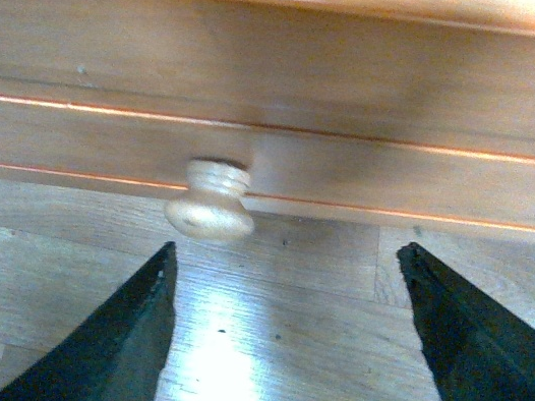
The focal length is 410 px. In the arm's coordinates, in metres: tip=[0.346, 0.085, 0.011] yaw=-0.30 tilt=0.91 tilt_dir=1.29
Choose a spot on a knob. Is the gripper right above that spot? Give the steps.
Knob: at (209, 204)
Spot straight below the gripper: (262, 306)
Gap right in the picture: about -0.018 m
Gap up in the picture: about 0.012 m
Picture right, in the arm's axes = (cos(yaw), sin(yaw)) = (cos(-0.30), sin(-0.30)) = (0.955, -0.296)
Picture up, in the arm's axes = (-sin(yaw), cos(yaw)) = (0.296, 0.955)
Move = gap right * picture right + gap up * picture up = -0.018 * (0.955, -0.296) + 0.012 * (0.296, 0.955) = (-0.014, 0.017) m
Goal = tip + move = (0.346, 0.085) + (-0.014, 0.017) = (0.332, 0.102) m
Length of the move = sqrt((-0.014)^2 + 0.017^2) = 0.022 m
Lined up (within 0.02 m)? 0.022 >= 0.02, so no
